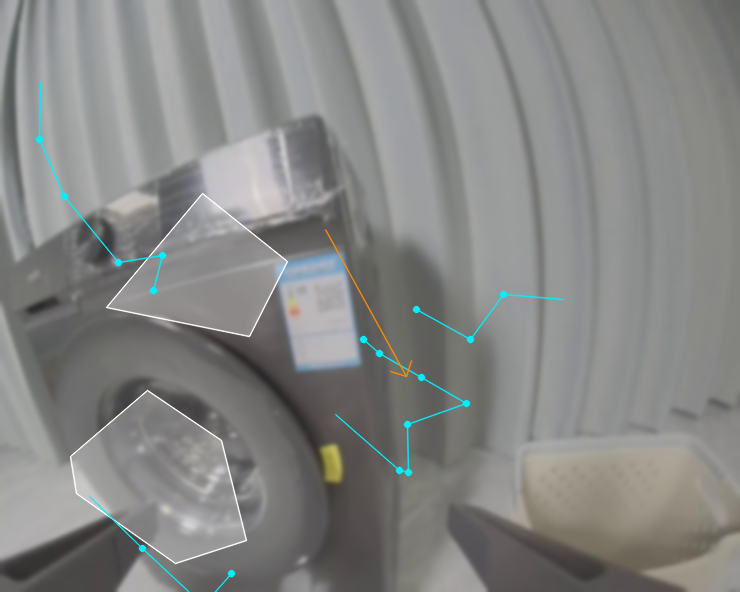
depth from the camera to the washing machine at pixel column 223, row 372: 31 cm
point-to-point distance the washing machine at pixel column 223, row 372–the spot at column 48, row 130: 132 cm
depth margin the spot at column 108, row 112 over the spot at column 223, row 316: 48 cm
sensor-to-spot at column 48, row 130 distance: 73 cm
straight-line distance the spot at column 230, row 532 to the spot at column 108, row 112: 132 cm
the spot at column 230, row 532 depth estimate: 38 cm
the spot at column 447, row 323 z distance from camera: 84 cm
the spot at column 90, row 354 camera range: 32 cm
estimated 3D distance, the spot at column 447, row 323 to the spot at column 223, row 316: 65 cm
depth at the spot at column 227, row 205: 28 cm
